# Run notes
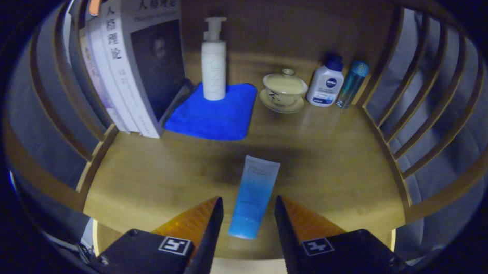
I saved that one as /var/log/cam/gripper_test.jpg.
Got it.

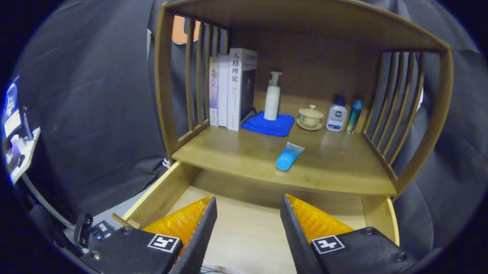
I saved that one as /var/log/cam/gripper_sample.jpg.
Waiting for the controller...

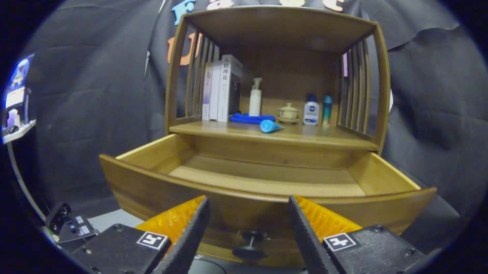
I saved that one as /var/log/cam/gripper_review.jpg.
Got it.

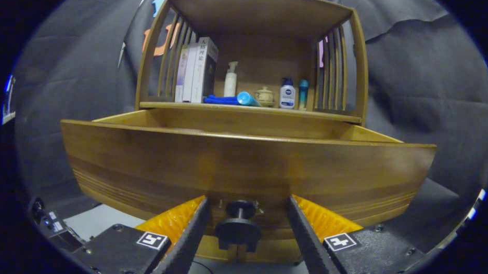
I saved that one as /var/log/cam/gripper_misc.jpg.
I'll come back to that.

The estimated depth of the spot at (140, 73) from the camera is 320mm.
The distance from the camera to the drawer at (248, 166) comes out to 135mm.
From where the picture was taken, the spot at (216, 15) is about 411mm away.
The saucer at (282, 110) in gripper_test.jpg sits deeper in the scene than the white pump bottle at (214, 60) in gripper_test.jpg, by 46mm.
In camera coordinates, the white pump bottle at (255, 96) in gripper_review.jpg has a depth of 631mm.
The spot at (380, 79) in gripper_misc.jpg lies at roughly 653mm from the camera.
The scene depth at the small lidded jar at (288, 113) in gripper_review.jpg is 594mm.
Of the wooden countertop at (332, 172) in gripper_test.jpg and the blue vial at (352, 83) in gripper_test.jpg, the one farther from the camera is the blue vial.
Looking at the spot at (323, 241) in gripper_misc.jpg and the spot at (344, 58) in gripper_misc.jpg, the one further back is the spot at (344, 58) in gripper_misc.jpg.
